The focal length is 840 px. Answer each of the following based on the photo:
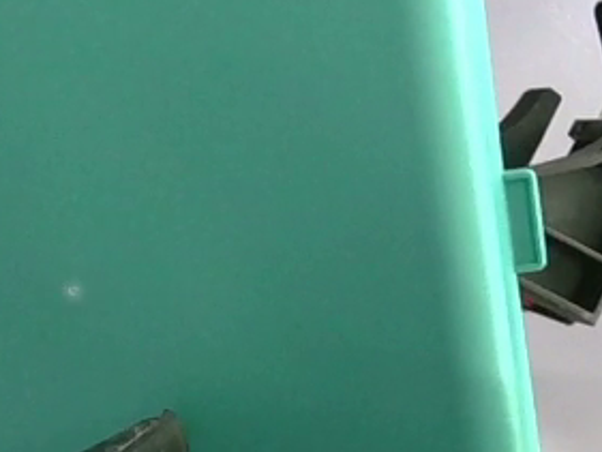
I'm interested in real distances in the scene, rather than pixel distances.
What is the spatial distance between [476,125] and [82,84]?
0.068 m

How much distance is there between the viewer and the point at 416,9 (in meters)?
0.138

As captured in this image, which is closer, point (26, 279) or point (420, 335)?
point (420, 335)

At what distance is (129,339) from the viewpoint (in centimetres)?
15.5

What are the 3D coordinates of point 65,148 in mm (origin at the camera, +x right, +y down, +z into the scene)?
(-40, -13, 156)

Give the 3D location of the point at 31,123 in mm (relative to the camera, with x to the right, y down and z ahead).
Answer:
(-46, -17, 157)

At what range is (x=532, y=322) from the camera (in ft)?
2.931

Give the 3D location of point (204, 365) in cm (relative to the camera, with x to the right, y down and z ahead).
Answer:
(-1.7, 2.5, 15.2)

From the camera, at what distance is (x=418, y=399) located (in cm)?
14.1

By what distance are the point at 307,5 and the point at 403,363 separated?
0.061 m

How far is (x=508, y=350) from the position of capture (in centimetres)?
14.2

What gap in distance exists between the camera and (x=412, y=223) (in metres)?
0.139

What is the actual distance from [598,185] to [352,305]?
0.194 meters

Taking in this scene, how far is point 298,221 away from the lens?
145 millimetres

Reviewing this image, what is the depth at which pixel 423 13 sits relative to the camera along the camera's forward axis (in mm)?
138

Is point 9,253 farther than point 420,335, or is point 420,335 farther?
point 9,253

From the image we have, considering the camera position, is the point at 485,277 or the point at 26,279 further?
the point at 26,279

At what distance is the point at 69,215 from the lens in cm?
15.7

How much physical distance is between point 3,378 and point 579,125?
0.301m
